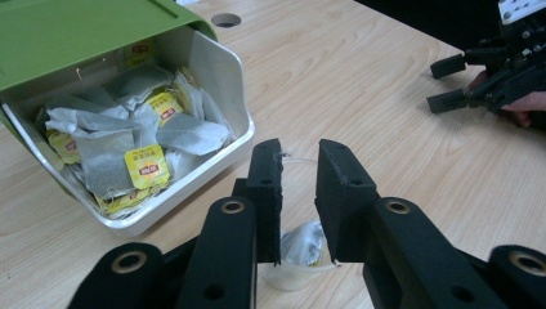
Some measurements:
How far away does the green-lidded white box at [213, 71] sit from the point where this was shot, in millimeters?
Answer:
The estimated depth of the green-lidded white box at [213, 71] from the camera is 236 millimeters.
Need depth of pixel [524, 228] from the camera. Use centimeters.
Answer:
Looking through the camera, pixel [524, 228] is about 26.8 centimeters away.
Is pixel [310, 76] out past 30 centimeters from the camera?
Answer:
yes
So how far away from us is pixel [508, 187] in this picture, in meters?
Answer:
Pixel [508, 187] sits 0.296 meters from the camera.
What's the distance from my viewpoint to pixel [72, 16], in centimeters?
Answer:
Pixel [72, 16] has a depth from the camera of 21.0 centimeters.
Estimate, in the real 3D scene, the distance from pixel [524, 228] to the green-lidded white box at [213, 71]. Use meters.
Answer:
distance from pixel [524, 228] to the green-lidded white box at [213, 71] is roughly 0.328 meters
